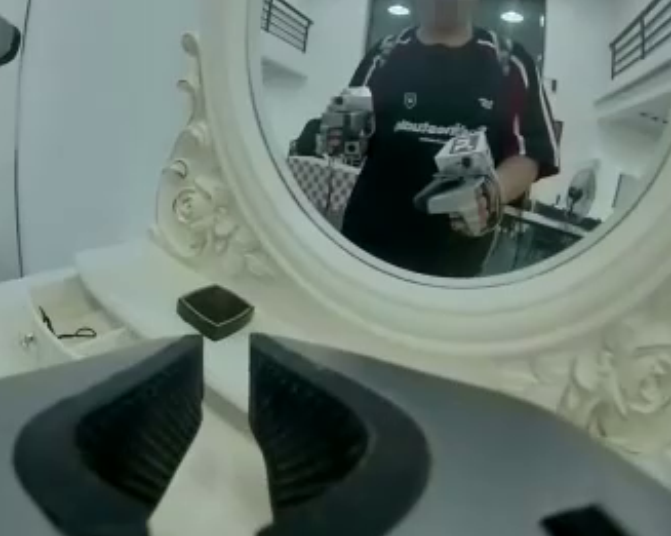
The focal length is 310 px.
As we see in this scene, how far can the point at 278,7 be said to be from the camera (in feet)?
0.931

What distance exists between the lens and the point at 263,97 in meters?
0.321

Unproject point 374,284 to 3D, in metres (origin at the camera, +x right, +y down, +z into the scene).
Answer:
(0.036, 0.015, 0.303)

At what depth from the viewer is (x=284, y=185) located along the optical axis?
33.2 centimetres

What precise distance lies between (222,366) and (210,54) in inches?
13.67

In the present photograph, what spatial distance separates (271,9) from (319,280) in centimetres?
32.1

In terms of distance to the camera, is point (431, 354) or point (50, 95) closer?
point (431, 354)

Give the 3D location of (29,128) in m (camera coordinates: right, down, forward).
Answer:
(-1.099, -0.469, 0.684)

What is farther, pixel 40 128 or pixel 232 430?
pixel 40 128

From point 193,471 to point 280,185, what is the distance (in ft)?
0.992

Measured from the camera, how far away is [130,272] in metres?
0.355

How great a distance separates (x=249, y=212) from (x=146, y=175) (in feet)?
0.948

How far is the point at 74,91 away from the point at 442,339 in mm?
894

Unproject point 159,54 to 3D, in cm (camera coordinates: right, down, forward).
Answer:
(-27.2, -34.6, 36.7)

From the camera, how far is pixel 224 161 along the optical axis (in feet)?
1.044

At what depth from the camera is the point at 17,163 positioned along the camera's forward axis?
80.6 cm

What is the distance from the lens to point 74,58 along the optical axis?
46.3 cm

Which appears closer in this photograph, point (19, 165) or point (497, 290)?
point (497, 290)

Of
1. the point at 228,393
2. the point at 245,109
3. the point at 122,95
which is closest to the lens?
the point at 228,393

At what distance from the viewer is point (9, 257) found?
950mm

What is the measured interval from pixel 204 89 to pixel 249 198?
149mm

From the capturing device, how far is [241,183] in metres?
0.319

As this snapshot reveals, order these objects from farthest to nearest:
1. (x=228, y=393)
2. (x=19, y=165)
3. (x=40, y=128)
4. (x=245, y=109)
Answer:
(x=19, y=165) > (x=40, y=128) > (x=245, y=109) > (x=228, y=393)
